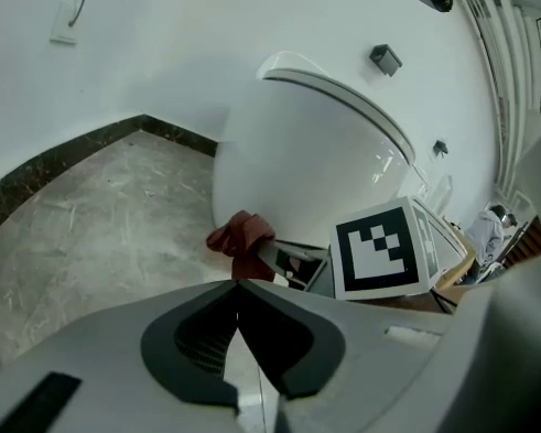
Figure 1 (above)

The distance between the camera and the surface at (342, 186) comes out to 9.2 in.
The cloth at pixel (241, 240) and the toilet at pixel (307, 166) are 5.6 in apart.
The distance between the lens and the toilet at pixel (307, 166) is 9.4 in.
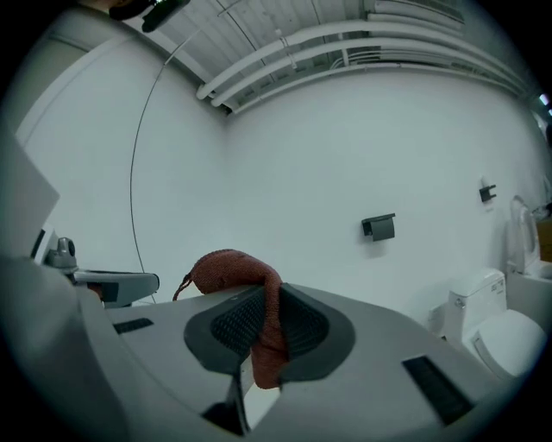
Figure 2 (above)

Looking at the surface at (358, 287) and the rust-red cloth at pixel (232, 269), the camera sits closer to the rust-red cloth at pixel (232, 269).
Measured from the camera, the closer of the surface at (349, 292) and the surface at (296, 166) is the surface at (349, 292).
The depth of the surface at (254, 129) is 43.6 in.
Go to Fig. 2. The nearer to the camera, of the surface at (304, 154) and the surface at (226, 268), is the surface at (226, 268).
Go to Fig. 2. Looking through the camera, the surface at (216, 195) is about 40.4 in away.
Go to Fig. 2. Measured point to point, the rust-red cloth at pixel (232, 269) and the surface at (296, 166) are 37.0 in apart.
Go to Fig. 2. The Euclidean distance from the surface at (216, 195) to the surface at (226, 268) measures 41.8 in.
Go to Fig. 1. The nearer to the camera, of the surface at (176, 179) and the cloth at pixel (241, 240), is the cloth at pixel (241, 240).
